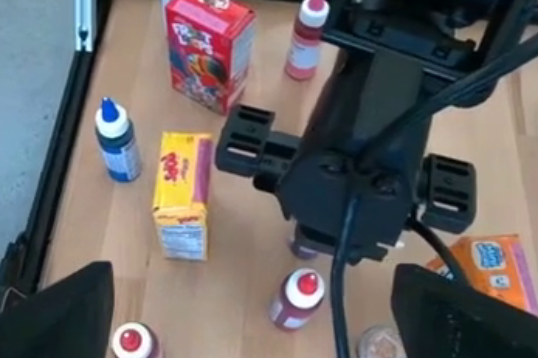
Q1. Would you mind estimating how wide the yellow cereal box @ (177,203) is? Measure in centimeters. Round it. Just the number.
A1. 4

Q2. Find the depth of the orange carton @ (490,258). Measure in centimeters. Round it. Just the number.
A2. 36

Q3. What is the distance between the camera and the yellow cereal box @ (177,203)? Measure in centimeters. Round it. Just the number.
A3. 37

